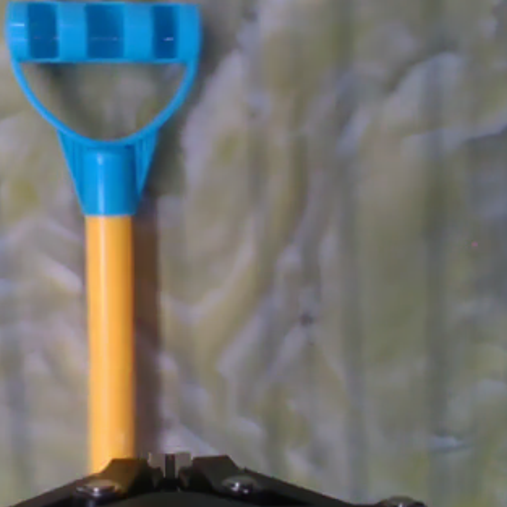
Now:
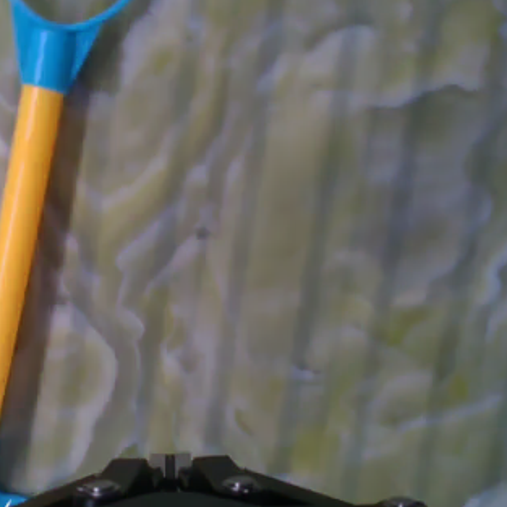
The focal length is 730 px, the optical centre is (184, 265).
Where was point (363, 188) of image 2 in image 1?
[475, 230]
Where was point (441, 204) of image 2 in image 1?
out of view
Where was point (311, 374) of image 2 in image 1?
[454, 440]
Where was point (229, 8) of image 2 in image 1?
[288, 68]
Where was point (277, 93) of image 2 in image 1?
[360, 149]
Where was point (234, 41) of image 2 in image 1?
[300, 103]
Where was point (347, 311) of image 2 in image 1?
[481, 365]
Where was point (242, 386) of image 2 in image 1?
[383, 467]
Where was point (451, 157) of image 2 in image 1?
out of view
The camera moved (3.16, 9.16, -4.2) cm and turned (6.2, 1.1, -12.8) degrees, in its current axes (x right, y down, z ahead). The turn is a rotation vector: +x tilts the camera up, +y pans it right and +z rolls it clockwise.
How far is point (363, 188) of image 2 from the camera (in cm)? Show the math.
Same point in image 1: (475, 230)
Lens distortion: small
Corrected for the turn = (475, 230) rotated by (-6.2, -1.1, 12.8) degrees = (452, 372)
Disparity in y = 372 - 188 = 184 px
Pixels from centre = 372 - 265 = 107 px
Depth = (focal length * move down - pixels from centre * move ahead) / disparity = (730 * 9.16 - 107 * (-4.2)) / 184 = (6686.8 - (-449.4)) / 184 = 7136.2 / 184 = 38.8 cm
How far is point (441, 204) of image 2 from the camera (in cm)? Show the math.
Same point in image 1: out of view, so can't triangulate
Depth by eye: about 39.1 cm
